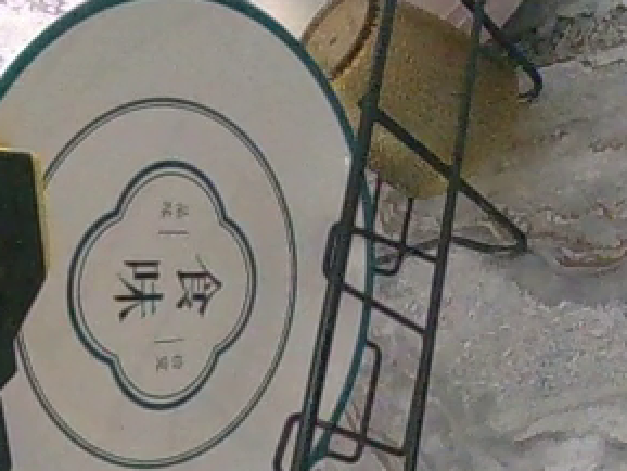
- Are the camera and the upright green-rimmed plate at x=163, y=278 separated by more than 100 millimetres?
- Yes
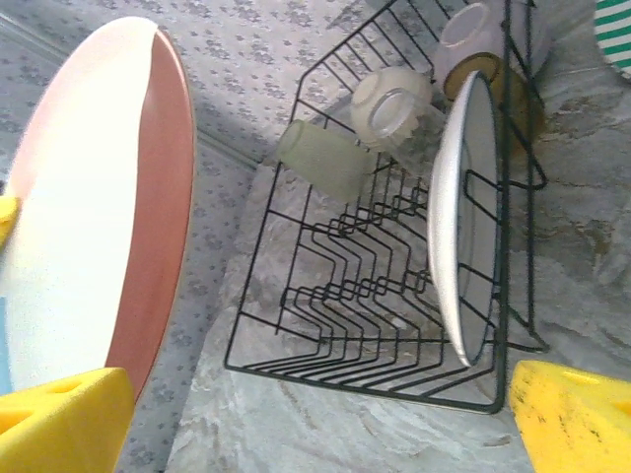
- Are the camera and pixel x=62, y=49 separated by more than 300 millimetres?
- Yes
